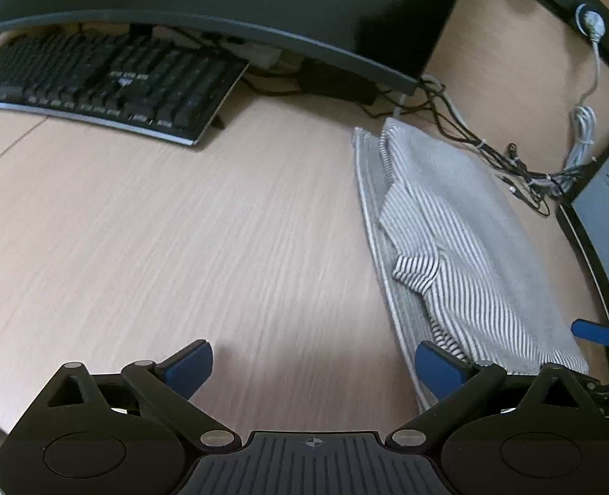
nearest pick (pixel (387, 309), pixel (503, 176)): Pixel (387, 309).
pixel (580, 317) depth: 306 millimeters.
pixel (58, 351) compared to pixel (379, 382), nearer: Pixel (58, 351).
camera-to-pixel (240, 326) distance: 189 millimeters.
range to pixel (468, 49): 395 millimeters.
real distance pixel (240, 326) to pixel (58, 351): 112 millimeters.
